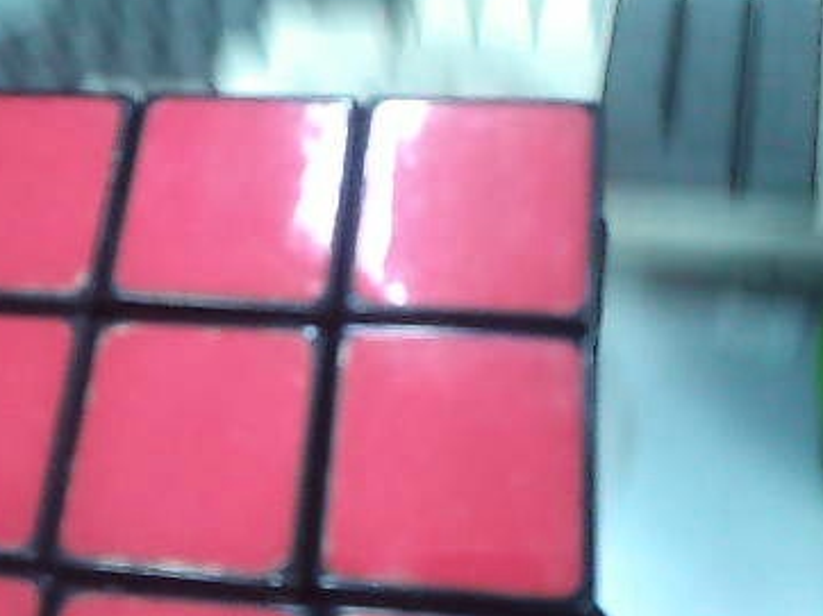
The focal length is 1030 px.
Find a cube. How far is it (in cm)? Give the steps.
Location: (458, 492)
Endpoints: (450, 588), (473, 332)
Size in pixels = sqrt((473 - 450)^2 + (588 - 332)^2) = 257 px
Actual size: about 1.7 cm
Depth = focal length * actual size / size in pixels = 1030 * 1.7 / 257 = 6.8 cm
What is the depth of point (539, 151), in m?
0.08
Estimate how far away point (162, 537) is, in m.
0.07
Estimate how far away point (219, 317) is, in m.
0.08
